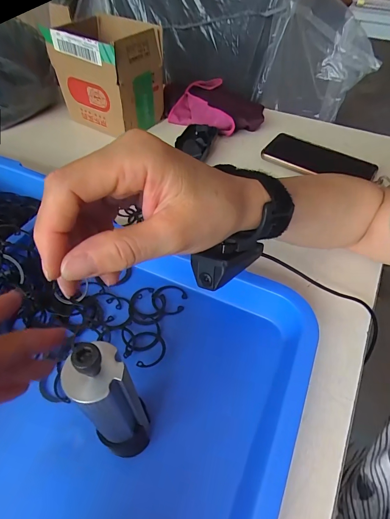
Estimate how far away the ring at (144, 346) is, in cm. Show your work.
Opposite edges: (124, 349), (166, 349)
Actual size ≈ 3.8 cm
Apparent size = 166 - 124 = 42 px
Focal length ≈ 320 px
Distance from the camera = focal length · actual size / apparent size = 320 · 3.8 / 42 = 29.0 cm
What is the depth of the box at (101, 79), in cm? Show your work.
Opposite edges: (109, 14), (110, 136)
Actual size ≈ 21.5 cm
Apparent size = √((110 - 109)² + (136 - 14)²) = 122 px
Distance from the camera = focal length · actual size / apparent size = 320 · 21.5 / 122 = 56.4 cm
